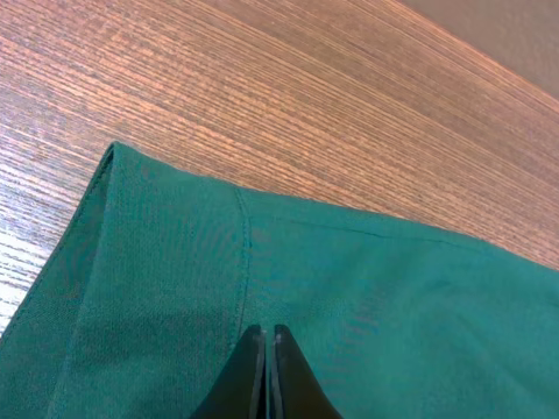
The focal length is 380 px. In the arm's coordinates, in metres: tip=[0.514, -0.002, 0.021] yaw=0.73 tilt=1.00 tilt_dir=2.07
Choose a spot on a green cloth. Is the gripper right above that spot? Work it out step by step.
Green cloth: at (388, 304)
Where the gripper would land: (236, 358)
Offset right in the image ≈ 0.060 m
Offset up in the image ≈ 0.023 m
Image right, in the arm's axes = (cos(yaw), sin(yaw)) = (cos(0.73), sin(0.73)) = (0.745, 0.667)
Image up, in the arm's axes = (-sin(yaw), cos(yaw)) = (-0.667, 0.745)
Move = offset right × image right + offset up × image up = 0.060 × (0.745, 0.667) + 0.023 × (-0.667, 0.745) = (0.029, 0.057) m
Target = tip + move = (0.514, -0.002) + (0.029, 0.057) = (0.543, 0.055) m
Length of the move = √(0.029² + 0.057²) = 0.064 m
Lined up (within 0.02 m)? 0.064 ≥ 0.02, so no
